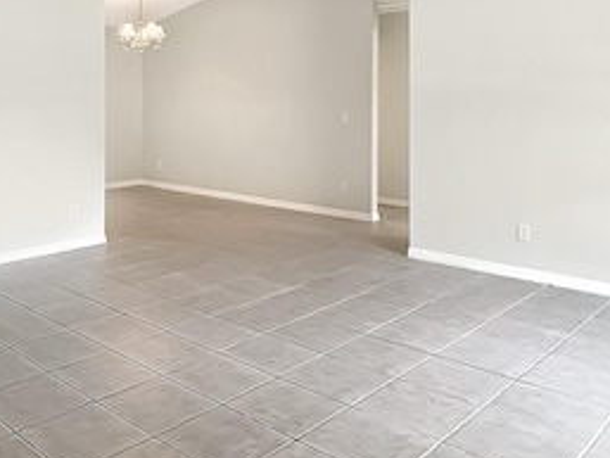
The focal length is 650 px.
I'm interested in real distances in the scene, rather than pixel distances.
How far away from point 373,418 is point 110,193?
7028 millimetres

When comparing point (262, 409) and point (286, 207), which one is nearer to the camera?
point (262, 409)

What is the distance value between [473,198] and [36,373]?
3.93m

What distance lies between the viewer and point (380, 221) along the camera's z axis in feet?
26.2

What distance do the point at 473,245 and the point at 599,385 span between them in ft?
7.30

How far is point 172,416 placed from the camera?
301 centimetres

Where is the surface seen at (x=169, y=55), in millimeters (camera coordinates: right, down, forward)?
(-2074, -2645, 9423)

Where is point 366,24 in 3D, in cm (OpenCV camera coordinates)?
(66, -241, 766)

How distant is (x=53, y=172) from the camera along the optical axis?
5643 millimetres

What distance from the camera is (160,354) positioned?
145 inches

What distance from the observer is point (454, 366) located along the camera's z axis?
12.8 ft

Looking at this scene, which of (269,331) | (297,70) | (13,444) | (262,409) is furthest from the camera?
(297,70)

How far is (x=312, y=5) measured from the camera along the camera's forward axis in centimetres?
802

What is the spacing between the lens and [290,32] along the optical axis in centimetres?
825

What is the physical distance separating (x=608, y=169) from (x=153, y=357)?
3.65 metres

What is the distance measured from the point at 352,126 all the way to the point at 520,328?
13.0 ft

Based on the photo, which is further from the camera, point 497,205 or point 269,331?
point 497,205

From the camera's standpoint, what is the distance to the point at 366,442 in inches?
118

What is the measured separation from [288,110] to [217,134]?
125 cm

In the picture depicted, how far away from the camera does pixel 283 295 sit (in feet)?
16.2

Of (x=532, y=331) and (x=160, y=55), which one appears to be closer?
(x=532, y=331)

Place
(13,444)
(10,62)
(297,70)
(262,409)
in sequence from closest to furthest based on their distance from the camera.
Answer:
(13,444) → (262,409) → (10,62) → (297,70)

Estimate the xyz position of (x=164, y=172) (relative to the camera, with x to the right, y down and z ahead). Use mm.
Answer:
(-2238, -909, 9929)
